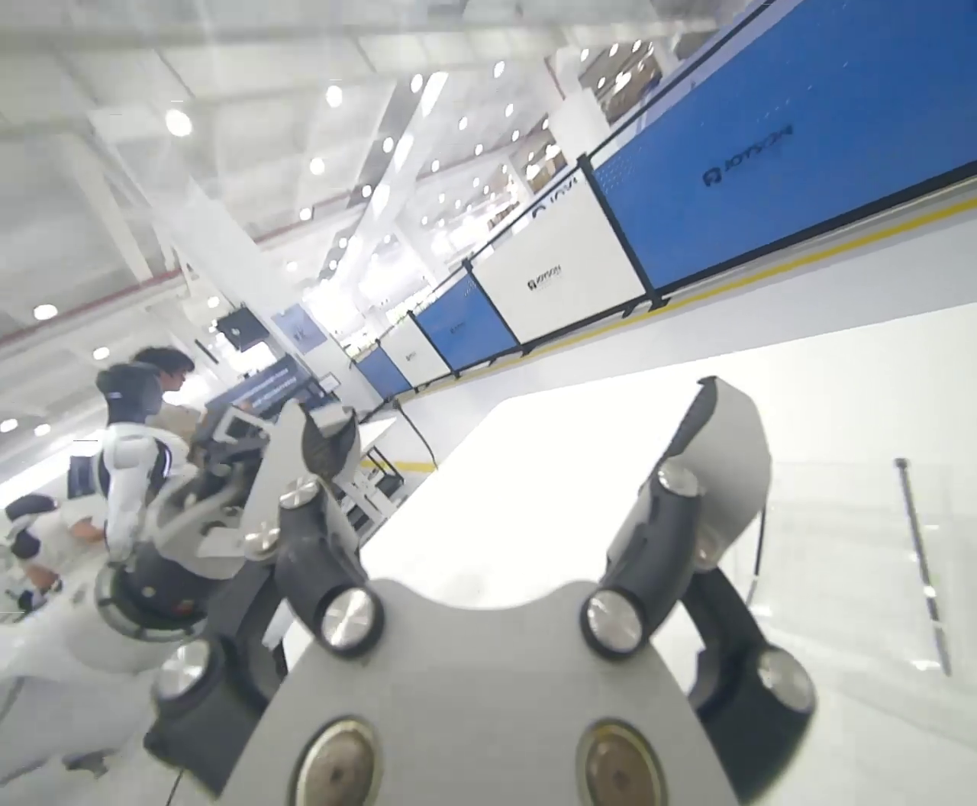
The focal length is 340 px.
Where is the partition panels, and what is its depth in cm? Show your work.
Pixel: (764, 154)
Endpoints: (764, 32), (837, 226)
Span in the image = √((837 − 764)² + (226 − 32)²) = 207 px
Actual span ≈ 88.2 cm
Distance from the camera = focal length × actual span / span in the image = 340 × 88.2 / 207 = 144.9 cm
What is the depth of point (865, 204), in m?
1.503
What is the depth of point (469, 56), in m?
3.785
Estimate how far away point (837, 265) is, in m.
1.523
